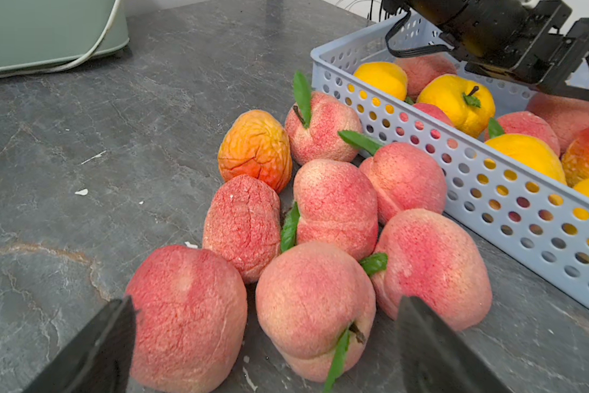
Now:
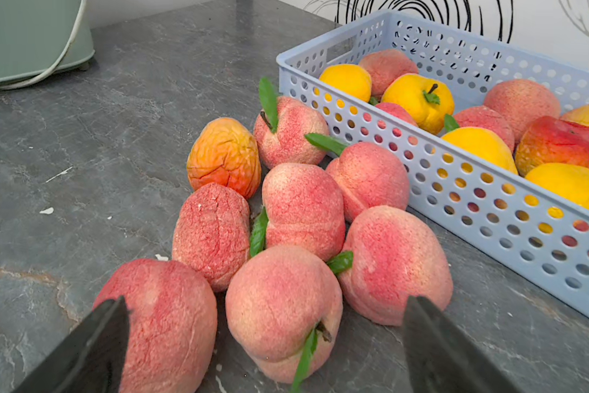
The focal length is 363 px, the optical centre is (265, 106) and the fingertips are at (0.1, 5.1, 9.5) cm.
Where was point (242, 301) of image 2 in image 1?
[274, 295]
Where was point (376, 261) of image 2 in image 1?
[413, 266]
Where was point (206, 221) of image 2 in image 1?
[238, 213]
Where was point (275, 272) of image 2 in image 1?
[309, 269]
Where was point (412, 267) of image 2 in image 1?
[451, 275]
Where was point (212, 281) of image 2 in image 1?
[243, 273]
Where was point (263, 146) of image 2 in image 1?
[295, 141]
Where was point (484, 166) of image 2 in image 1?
[530, 174]
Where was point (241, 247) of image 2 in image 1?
[272, 241]
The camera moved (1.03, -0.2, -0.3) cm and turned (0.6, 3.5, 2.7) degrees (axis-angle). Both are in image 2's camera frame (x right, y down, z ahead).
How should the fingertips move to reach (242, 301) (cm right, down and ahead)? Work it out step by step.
Match in image 1: (274, 295)
Lens distortion: small
With the camera's turn undone = (274, 295) rotated by (-0.6, -3.5, -2.7) degrees = (261, 300)
Disparity in x = 261 - 242 = 19 px
Pixels from centre = 261 - 265 = -4 px
Depth = (focal length * move right - pixels from centre * move ahead) / disparity = (363 * 1.03 - (-4) * (-0.3)) / 19 = (373.89 - 1.2) / 19 = 372.69 / 19 = 19.6 cm
Right of the camera: about -1.2 cm
Down from the camera: about 9.8 cm
From the fingertips = (right, down, depth) - fingertips = (-1.2, 9.8, 19.6) - (0.1, 5.1, 9.5) = (-1.3, 4.7, 10.1) cm
Between the fingers? no
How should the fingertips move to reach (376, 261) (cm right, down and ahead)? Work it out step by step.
Match in image 1: (413, 266)
Lens distortion: small, but non-square pixels can throw off triangulation
Depth by eye: about 22.4 cm
Right of the camera: about 6.9 cm
Down from the camera: about 8.9 cm
From the fingertips = (right, down, depth) - fingertips = (6.9, 8.9, 22.4) - (0.1, 5.1, 9.5) = (6.8, 3.8, 12.9) cm
Between the fingers? no
